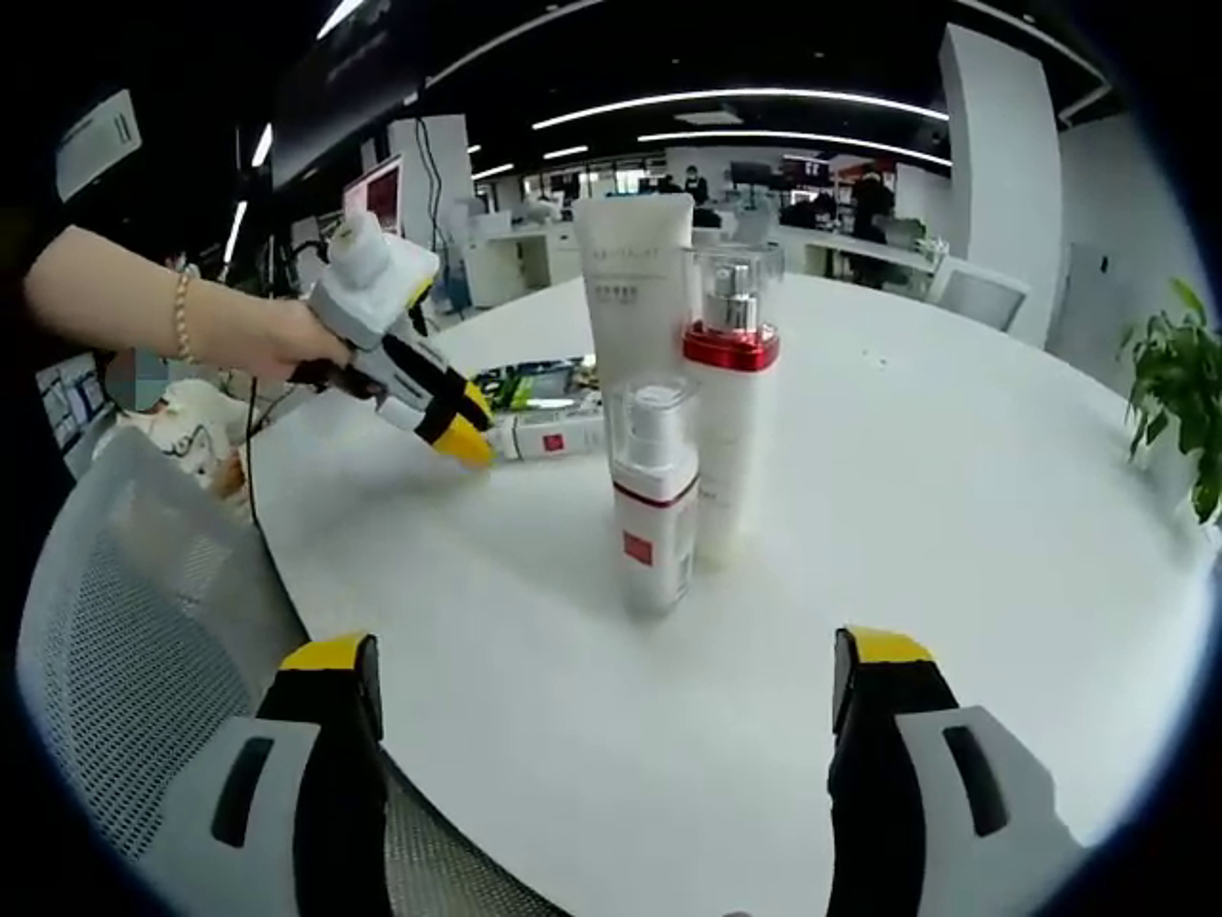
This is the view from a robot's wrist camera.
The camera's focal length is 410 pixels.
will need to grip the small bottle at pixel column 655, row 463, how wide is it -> About 3.2 cm.
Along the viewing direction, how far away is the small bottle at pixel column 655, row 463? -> About 14.5 cm.
